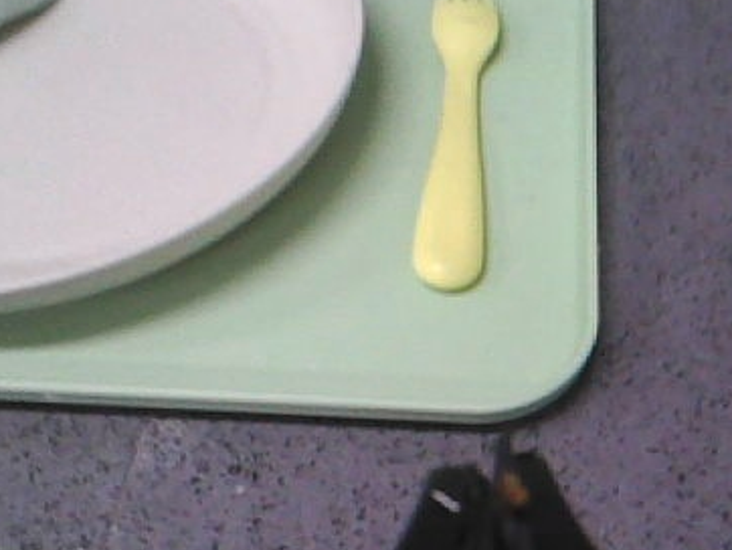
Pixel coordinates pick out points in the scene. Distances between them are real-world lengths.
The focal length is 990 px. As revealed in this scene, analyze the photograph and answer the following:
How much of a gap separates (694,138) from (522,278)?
91 mm

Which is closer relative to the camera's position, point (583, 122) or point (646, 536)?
point (646, 536)

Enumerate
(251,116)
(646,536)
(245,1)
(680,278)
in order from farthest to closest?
(245,1) > (251,116) > (680,278) > (646,536)

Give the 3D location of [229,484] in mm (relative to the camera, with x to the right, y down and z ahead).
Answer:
(-36, 56, 271)

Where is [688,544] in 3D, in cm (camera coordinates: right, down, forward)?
(8.1, 6.8, 24.6)

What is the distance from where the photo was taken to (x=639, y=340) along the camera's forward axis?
0.288 metres

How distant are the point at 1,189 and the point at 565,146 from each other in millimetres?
190

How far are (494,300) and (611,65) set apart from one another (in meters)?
0.125

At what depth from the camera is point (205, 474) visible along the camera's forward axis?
0.274 m

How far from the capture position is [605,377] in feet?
0.922

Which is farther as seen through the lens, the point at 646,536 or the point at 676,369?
the point at 676,369

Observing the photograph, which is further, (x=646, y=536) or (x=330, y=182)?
(x=330, y=182)

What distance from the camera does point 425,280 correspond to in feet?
1.000

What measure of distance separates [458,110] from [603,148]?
54 mm

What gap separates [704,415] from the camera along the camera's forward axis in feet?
0.885

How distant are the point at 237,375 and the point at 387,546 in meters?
0.068

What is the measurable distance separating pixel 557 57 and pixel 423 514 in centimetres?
30.1

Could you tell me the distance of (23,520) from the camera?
0.888 feet

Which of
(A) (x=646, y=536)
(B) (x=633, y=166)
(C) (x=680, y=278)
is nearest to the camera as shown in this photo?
(A) (x=646, y=536)

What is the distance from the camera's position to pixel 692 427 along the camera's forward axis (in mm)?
267

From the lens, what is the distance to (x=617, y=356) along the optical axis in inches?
11.23

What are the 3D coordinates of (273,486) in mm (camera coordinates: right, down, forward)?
(-24, 56, 269)

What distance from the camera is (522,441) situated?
0.886 feet
